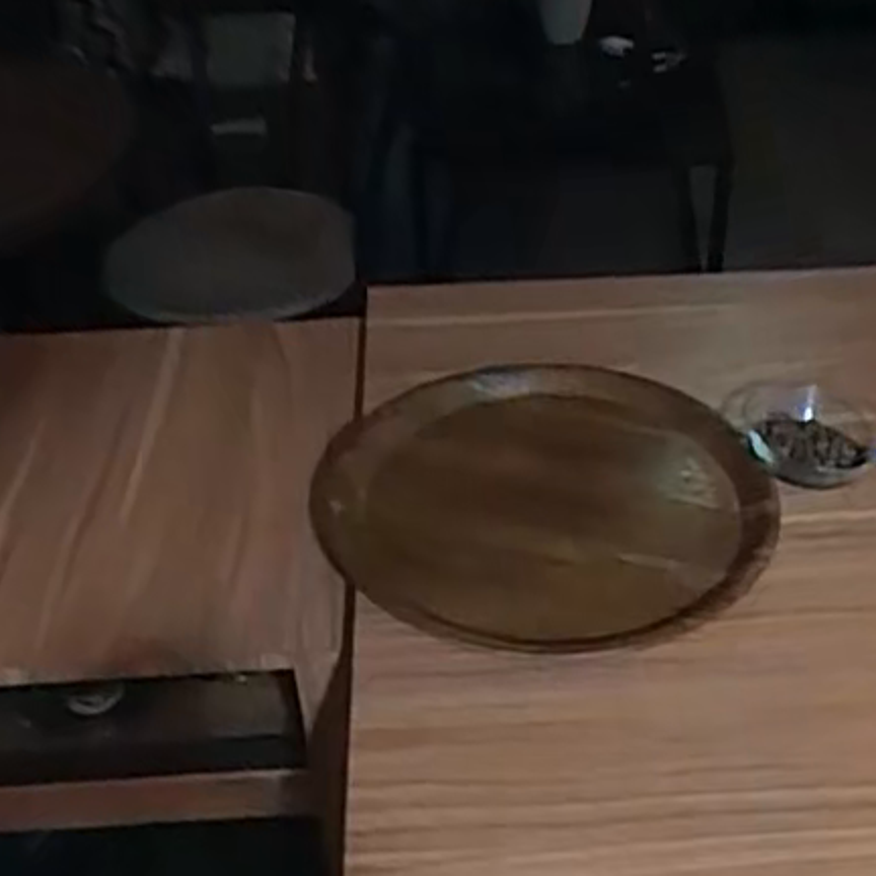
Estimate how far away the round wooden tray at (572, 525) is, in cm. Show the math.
Opposite edges: (309, 507), (780, 507)
True size ≈ 31.7 cm
Size in pixels = 780 - 309 = 471 px
Focal length ≈ 1240 px
Distance = focal length * true size / size in pixels = 1240 * 31.7 / 471 = 83.5 cm
